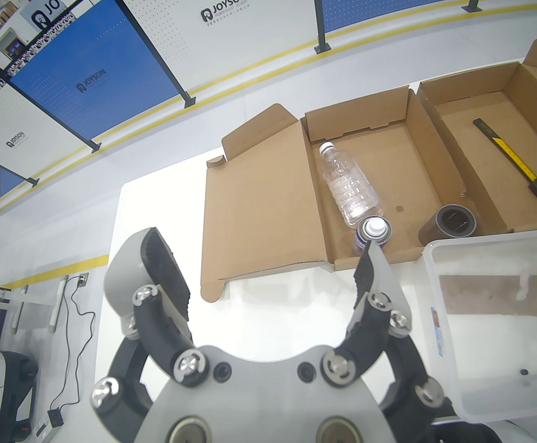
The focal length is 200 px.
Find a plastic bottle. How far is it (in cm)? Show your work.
Position in the image: (349, 189)
Edge pixels: (330, 190), (364, 173)
Apparent size = sqrt((364 - 330)^2 + (190 - 173)^2) = 38 px
True size: about 6.3 cm
Distance from the camera = focal length * true size / apparent size = 200 * 6.3 / 38 = 33.2 cm
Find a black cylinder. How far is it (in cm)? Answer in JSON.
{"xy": [455, 220], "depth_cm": 27.2}
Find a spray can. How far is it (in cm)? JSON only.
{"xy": [371, 231], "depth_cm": 26.0}
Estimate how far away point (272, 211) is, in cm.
38.8
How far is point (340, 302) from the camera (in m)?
0.339
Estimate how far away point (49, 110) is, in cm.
206.8
